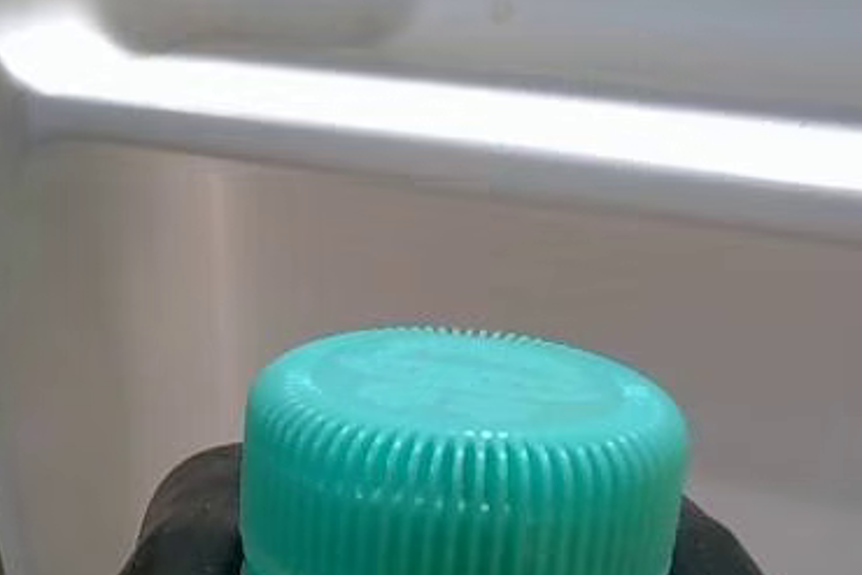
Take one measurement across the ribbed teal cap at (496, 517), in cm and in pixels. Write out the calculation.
Real size ≈ 3.1 cm
Endpoints: (240, 499), (674, 531)
Size in the image = sqrt((674 - 240)^2 + (531 - 499)^2) = 435 px
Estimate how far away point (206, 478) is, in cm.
8.6
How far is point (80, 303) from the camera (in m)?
0.220
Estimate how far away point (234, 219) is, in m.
0.241
